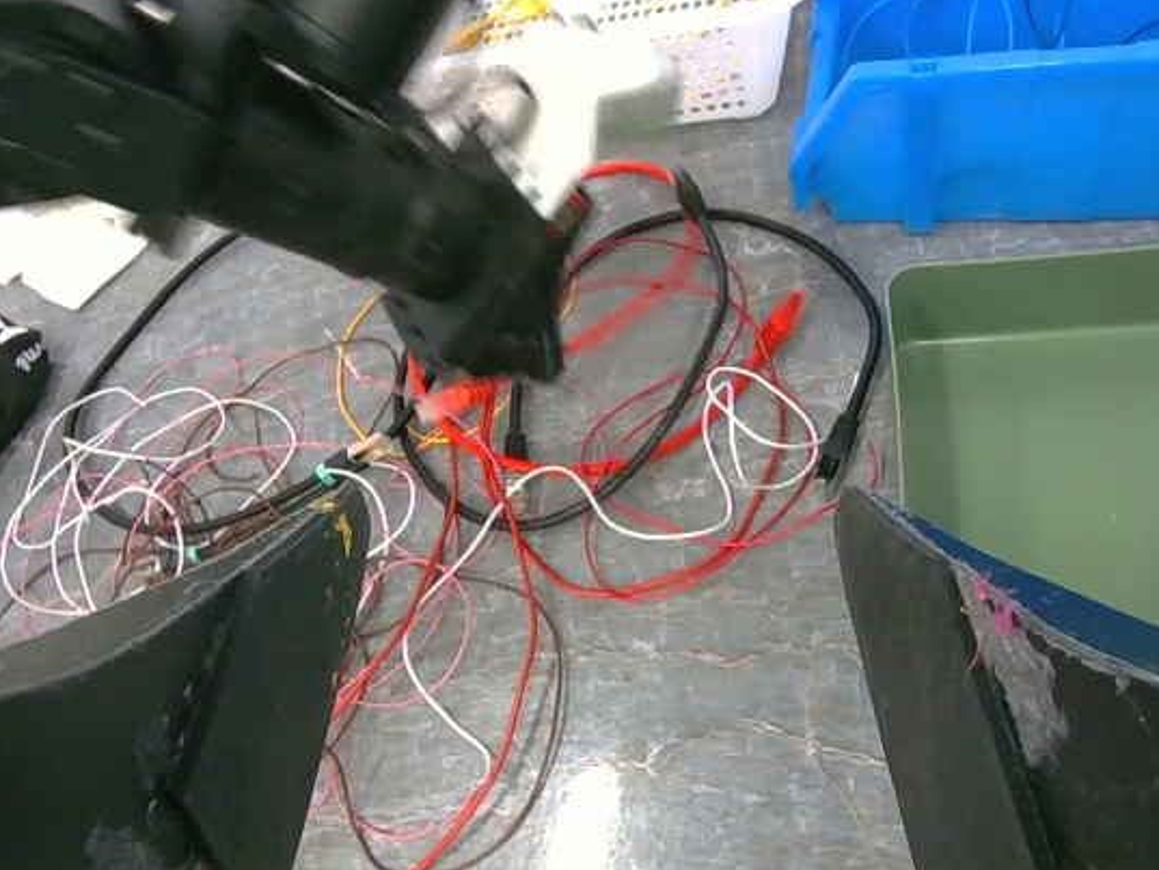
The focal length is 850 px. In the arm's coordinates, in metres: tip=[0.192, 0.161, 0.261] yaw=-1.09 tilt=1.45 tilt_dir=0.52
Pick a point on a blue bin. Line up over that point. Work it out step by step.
Blue bin: at (987, 91)
Spot straight below the gripper: (784, 757)
Gap right in the image ≈ 0.133 m
Gap up in the image ≈ 0.255 m
Image right, in the arm's axes = (cos(yaw), sin(yaw)) = (cos(-1.09), sin(-1.09)) = (0.462, -0.887)
Image up, in the arm's axes = (-sin(yaw), cos(yaw)) = (0.887, 0.462)
Move = gap right × image right + gap up × image up = 0.133 × (0.462, -0.887) + 0.255 × (0.887, 0.462) = (0.288, 0.000) m
Target = tip + move = (0.192, 0.161) + (0.288, 0.000) = (0.480, 0.161) m
Distance to move = √(0.288² + 0.000²) = 0.288 m
Lined up to begin with (within 0.02 m)? 0.288 ≥ 0.02, so no
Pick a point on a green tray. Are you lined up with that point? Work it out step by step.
Green tray: at (1101, 404)
Spot straight below the gripper: (784, 757)
Gap right in the image ≈ 0.162 m
Gap up in the image ≈ 0.142 m
Image right, in the arm's axes = (cos(yaw), sin(yaw)) = (cos(-1.09), sin(-1.09)) = (0.462, -0.887)
Image up, in the arm's axes = (-sin(yaw), cos(yaw)) = (0.887, 0.462)
Move = gap right × image right + gap up × image up = 0.162 × (0.462, -0.887) + 0.142 × (0.887, 0.462) = (0.201, -0.078) m
Target = tip + move = (0.192, 0.161) + (0.201, -0.078) = (0.393, 0.083) m
Distance to move = √(0.201² + (-0.078)²) = 0.216 m
Lined up (within 0.02 m)? 0.216 ≥ 0.02, so no
